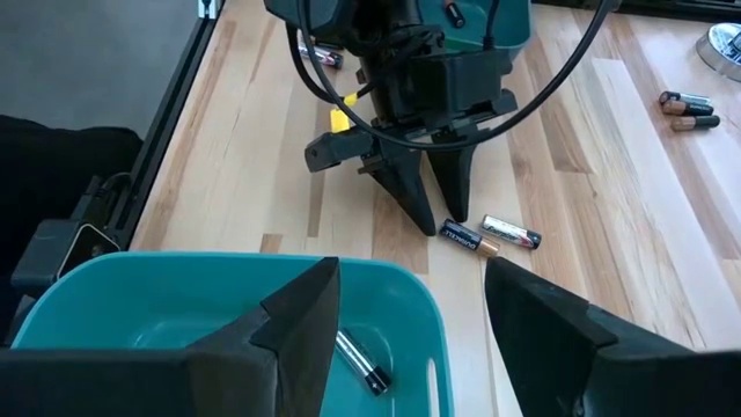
> which direction should the robot hand go, and how much, to face the silver-and-black battery at pixel <366, 370> straight on
Report lengths in centimeters.
1.8 centimeters left, 12.9 centimeters down
> how much further does the gripper need to advance to be level with the silver-and-black battery at pixel <366, 370>
Report lengths in centimeters.
approximately 9.7 centimeters
